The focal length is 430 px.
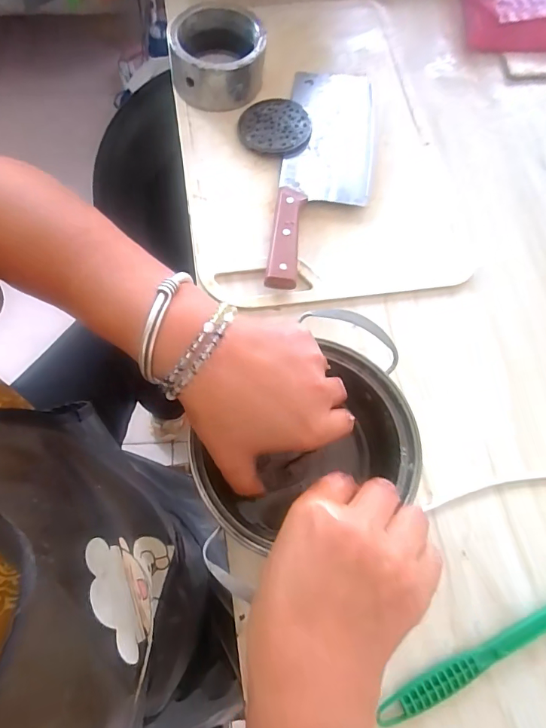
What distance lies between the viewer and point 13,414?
0.860ft

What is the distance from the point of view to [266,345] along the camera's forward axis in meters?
0.256

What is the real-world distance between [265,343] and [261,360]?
0.012 meters

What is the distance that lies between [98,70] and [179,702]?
167.3cm

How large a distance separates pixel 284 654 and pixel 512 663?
25.3cm

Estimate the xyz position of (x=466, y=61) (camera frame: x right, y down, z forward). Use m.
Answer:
(0.223, -0.358, 0.565)

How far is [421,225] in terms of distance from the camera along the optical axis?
1.553 feet

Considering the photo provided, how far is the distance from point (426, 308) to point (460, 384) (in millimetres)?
80

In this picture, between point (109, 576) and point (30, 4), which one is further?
point (30, 4)

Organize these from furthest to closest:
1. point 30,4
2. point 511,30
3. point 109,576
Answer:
point 30,4, point 511,30, point 109,576

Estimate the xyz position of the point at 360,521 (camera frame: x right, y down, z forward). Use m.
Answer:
(0.043, 0.083, 0.225)

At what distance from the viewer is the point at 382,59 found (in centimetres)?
54.2

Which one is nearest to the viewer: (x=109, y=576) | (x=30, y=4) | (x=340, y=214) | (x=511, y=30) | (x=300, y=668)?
(x=300, y=668)

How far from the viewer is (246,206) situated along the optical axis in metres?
0.458

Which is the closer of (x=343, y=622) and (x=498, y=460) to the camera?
(x=343, y=622)

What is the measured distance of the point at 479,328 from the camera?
447 millimetres

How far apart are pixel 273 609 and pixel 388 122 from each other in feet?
1.686

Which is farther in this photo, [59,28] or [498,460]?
[59,28]

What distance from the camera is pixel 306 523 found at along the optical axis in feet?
0.728

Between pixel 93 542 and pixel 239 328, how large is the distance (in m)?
0.175

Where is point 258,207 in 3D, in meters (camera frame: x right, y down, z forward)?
(-0.020, -0.161, 0.460)

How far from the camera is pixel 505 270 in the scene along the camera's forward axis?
1.531 feet

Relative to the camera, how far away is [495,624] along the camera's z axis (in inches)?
13.65
